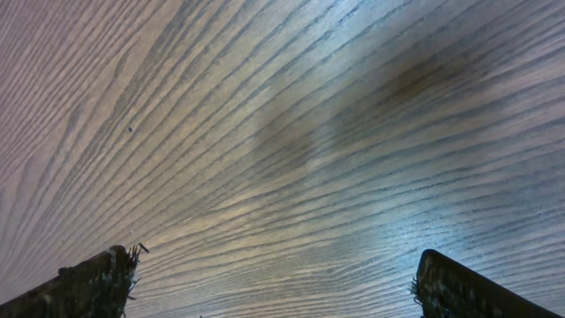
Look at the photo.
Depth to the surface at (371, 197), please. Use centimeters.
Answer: 16.4
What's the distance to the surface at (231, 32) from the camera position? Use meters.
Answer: 0.157
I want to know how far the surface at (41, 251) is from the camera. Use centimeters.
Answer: 32.5
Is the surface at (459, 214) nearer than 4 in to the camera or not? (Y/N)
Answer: N.
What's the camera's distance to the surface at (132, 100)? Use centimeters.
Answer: 19.8
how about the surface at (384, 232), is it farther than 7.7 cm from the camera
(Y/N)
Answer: Y.
